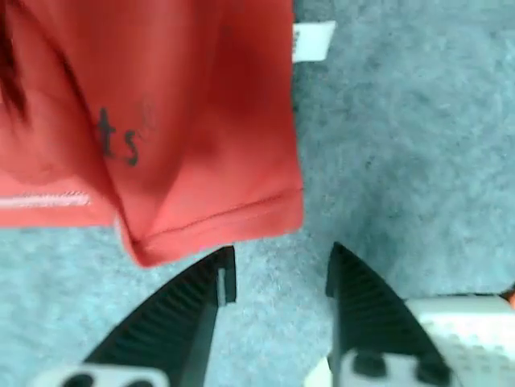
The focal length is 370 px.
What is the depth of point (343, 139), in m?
0.14
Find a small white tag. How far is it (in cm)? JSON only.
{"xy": [312, 40], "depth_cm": 12.5}
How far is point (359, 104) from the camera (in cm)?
13.8
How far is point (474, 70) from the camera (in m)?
0.14
